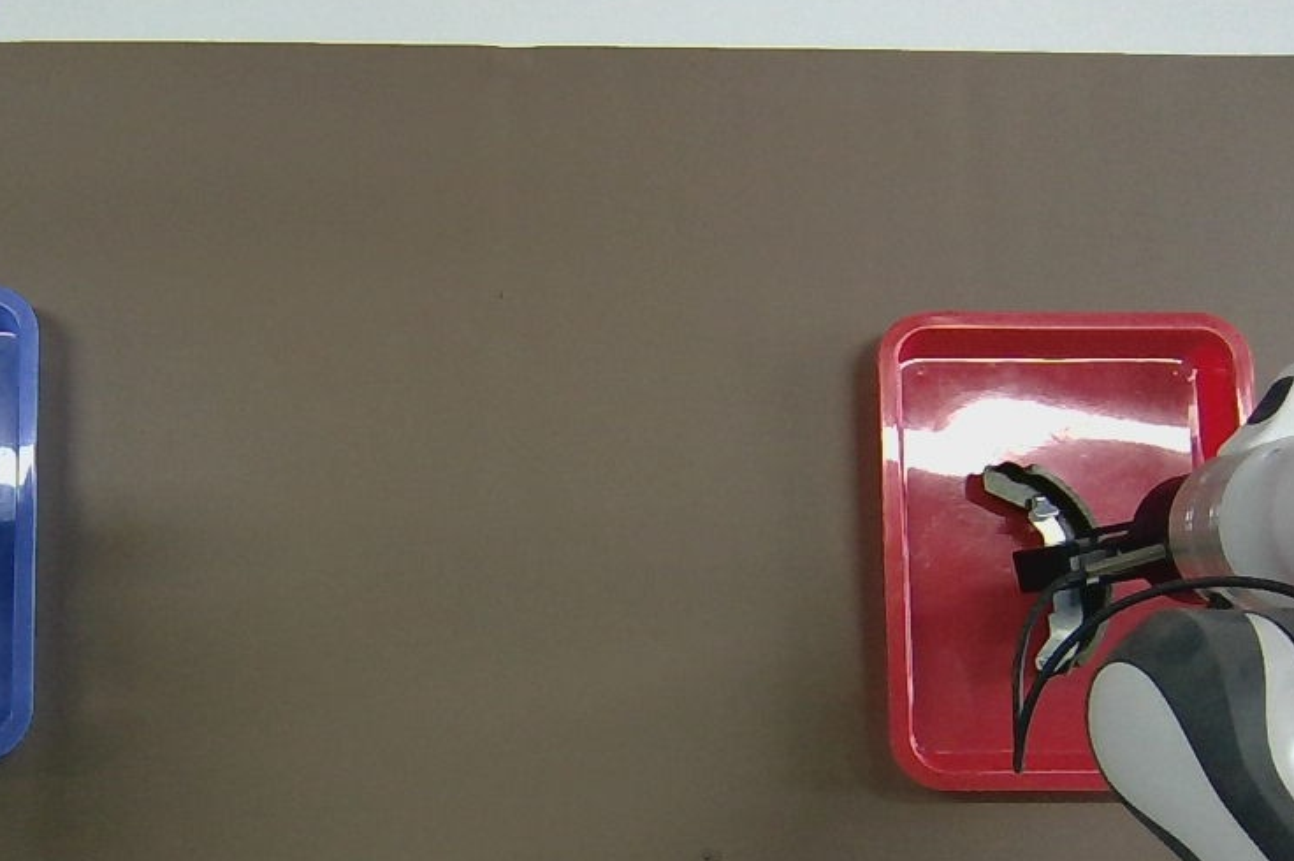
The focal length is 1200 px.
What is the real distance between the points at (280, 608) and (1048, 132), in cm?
66.3
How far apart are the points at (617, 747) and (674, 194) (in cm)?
40.7
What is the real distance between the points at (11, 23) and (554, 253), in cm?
44.7
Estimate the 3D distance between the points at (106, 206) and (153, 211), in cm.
3.5
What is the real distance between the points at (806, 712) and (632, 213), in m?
0.383
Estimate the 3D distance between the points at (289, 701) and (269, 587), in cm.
8.2
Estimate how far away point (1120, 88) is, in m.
0.893
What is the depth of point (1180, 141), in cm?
88.8
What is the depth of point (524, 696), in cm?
84.7
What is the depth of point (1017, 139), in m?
0.889
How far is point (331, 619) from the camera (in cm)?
85.3
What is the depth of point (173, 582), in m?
0.856
